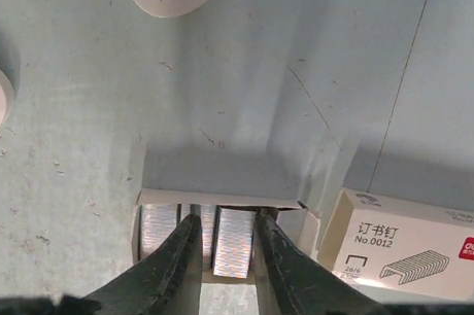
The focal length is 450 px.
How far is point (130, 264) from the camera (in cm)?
16.8
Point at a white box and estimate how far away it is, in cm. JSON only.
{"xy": [405, 246], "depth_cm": 14.8}
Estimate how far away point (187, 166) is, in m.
0.15
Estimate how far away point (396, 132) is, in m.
0.15
